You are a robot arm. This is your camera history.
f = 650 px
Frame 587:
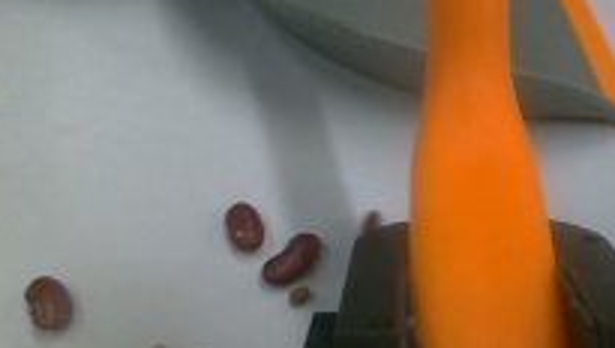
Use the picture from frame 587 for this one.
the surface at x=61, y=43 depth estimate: 21.7 centimetres
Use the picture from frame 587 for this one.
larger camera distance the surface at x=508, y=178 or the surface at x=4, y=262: the surface at x=4, y=262
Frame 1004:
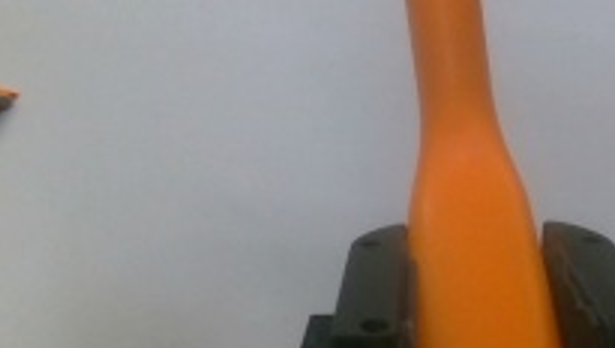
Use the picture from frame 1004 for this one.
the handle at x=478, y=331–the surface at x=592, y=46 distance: 22.8 centimetres
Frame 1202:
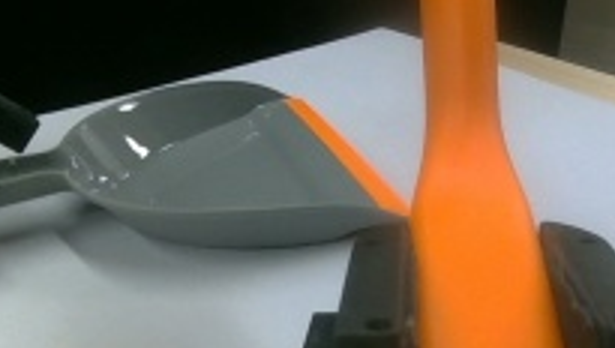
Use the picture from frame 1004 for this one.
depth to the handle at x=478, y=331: 7.8 centimetres
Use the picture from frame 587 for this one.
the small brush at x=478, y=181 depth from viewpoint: 7.8 centimetres
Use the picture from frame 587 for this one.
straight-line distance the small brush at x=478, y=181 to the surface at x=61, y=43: 17.2 centimetres
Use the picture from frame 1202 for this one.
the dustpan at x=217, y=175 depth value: 38.3 centimetres
